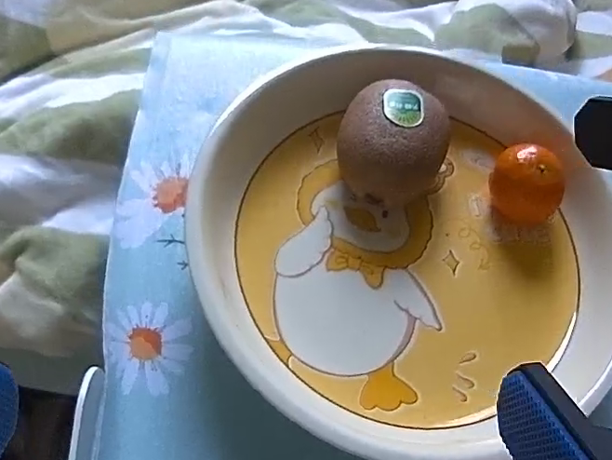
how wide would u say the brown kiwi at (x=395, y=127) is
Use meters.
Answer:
Approximately 0.048 m
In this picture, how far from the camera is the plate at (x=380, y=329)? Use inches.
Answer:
Approximately 8.9 in
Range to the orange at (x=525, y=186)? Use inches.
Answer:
Approximately 9.3 in
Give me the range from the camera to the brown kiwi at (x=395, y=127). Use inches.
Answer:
Approximately 9.4 in
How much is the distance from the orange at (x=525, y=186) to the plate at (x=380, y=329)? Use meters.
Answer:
Approximately 0.091 m
